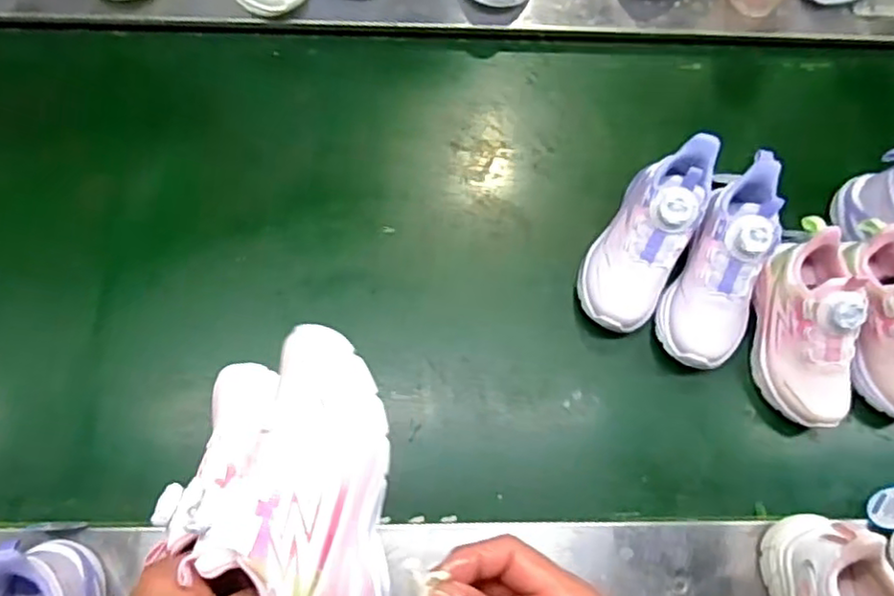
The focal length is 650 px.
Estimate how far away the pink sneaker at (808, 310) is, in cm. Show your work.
Edge pixels: (821, 219), (786, 419)
True span parallel to the image plane ≈ 20.2 cm
Apparent span = √((821 − 786)² + (419 − 219)²) = 203 px
Depth = focal length × true span ÷ apparent span = 650 × 20.2 ÷ 203 = 64.7 cm
